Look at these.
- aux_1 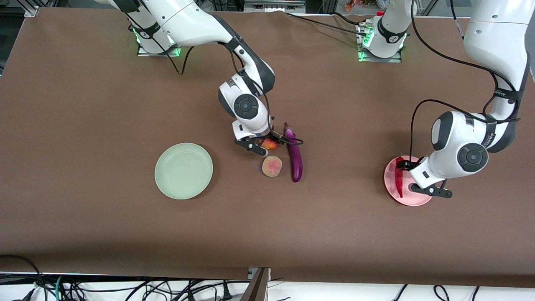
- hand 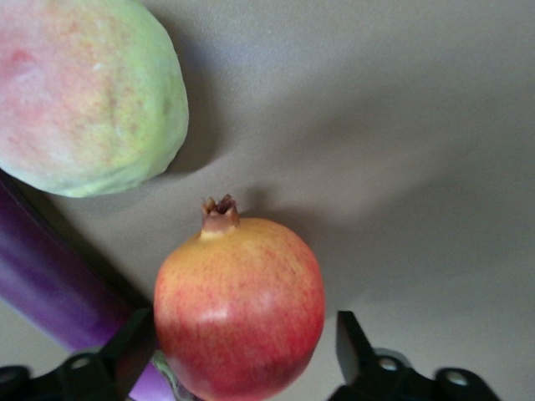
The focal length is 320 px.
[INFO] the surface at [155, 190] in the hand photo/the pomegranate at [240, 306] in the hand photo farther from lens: the surface at [155, 190] in the hand photo
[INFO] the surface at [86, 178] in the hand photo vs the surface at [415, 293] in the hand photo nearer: the surface at [86, 178] in the hand photo
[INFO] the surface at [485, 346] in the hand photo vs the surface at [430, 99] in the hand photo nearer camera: the surface at [430, 99] in the hand photo
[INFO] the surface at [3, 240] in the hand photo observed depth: 15.4 centimetres
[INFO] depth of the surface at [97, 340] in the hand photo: 17.0 centimetres
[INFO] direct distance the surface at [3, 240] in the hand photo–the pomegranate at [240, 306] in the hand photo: 12.7 centimetres
